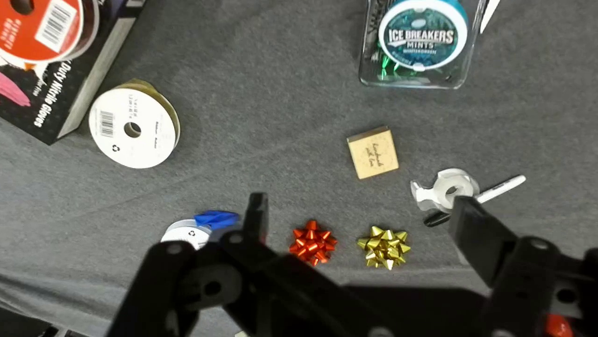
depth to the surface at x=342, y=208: 47.4 cm.
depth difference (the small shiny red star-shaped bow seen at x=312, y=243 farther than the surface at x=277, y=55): 8.6 cm.
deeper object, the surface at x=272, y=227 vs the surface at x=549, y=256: The surface at x=272, y=227.
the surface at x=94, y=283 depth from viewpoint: 52.9 cm.
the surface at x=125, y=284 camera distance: 52.9 cm.
